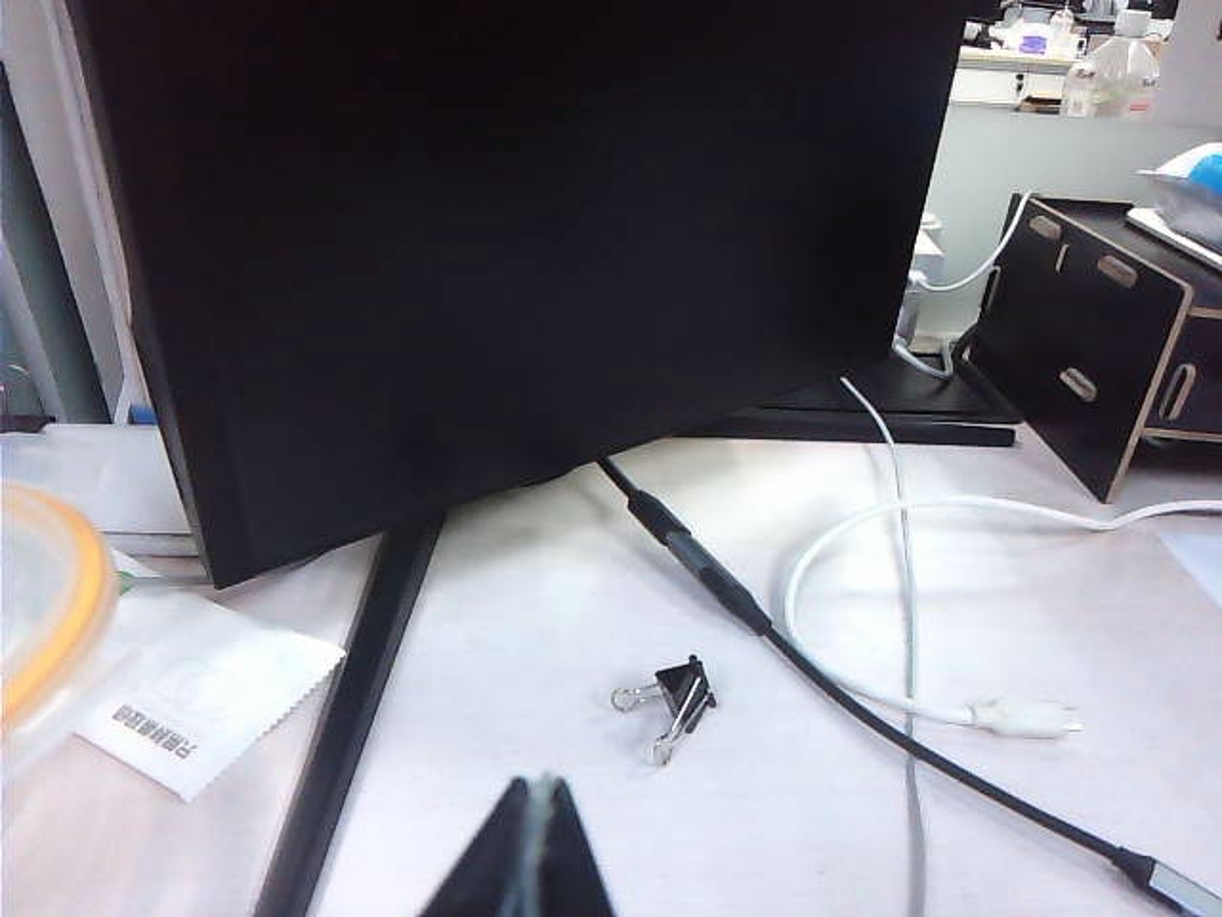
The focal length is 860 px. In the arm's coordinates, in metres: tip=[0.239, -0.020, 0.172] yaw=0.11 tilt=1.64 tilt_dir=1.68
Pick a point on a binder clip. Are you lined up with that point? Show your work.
Binder clip: at (669, 700)
Spot straight below the gripper: below the picture
Offset right in the picture ≈ 0.031 m
Offset up in the picture ≈ 0.171 m
Picture right, in the arm's axes = (cos(yaw), sin(yaw)) = (cos(0.11), sin(0.11)) = (0.994, 0.110)
Picture up, in the arm's axes = (-sin(yaw), cos(yaw)) = (-0.110, 0.994)
Move = offset right × picture right + offset up × picture up = 0.031 × (0.994, 0.110) + 0.171 × (-0.110, 0.994) = (0.012, 0.173) m
Goal = tip + move = (0.239, -0.020) + (0.012, 0.173) = (0.251, 0.153) m
Length of the move = √(0.012² + 0.173²) = 0.173 m
Lined up (within 0.02 m)? 0.173 ≥ 0.02, so no
